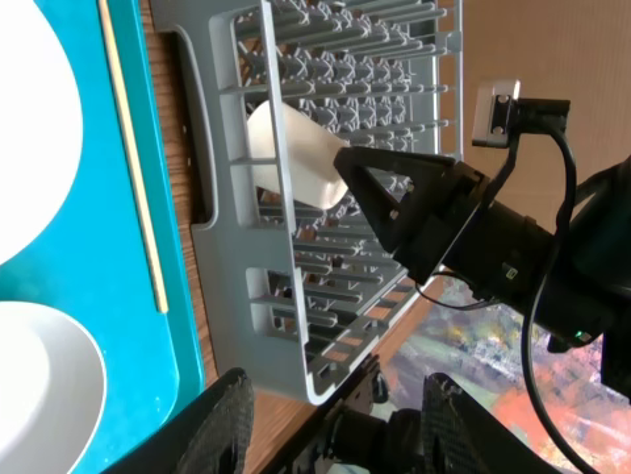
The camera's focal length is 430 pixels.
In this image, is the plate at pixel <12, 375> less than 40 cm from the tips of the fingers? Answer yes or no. yes
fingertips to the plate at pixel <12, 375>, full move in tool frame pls left: 19.4 cm; down: 11.2 cm; forward: 11.9 cm
